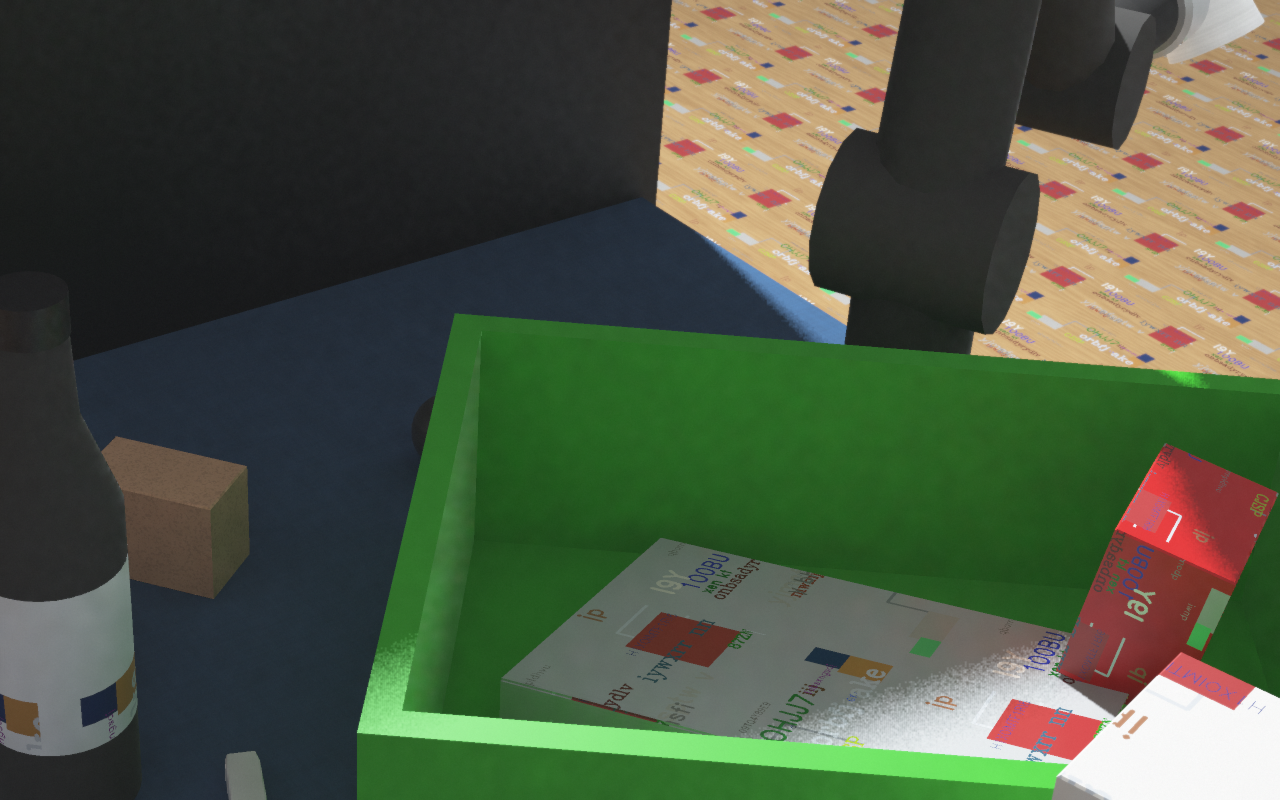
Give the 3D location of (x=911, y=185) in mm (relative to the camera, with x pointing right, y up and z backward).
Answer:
(128, 102, -1057)

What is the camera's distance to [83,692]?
86.3cm

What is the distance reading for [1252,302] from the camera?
132.99 inches

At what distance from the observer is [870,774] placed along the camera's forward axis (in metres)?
0.78

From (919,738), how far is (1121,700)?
0.315 ft

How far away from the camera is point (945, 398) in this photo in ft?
3.38

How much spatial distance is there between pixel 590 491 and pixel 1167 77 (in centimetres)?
327.0

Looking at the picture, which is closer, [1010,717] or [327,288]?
[1010,717]

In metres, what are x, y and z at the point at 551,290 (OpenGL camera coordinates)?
(-0.052, 0.064, -1.307)

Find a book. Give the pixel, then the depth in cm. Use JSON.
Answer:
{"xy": [804, 665], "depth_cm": 94.0}

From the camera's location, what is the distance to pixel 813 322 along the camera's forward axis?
4.249ft

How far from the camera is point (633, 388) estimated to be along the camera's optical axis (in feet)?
3.39

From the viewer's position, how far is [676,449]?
1050 mm

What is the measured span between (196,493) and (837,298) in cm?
234.6

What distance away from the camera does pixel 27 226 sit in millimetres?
1148

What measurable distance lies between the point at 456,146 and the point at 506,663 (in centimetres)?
40.5

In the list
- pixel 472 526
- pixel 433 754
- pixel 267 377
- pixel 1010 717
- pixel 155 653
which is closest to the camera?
pixel 433 754

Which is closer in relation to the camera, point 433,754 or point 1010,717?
point 433,754
